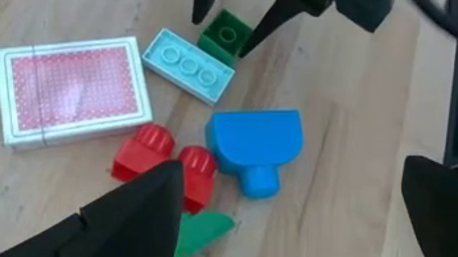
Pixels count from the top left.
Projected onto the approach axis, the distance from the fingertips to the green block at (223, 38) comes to 8.9 inches.
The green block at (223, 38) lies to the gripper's left.
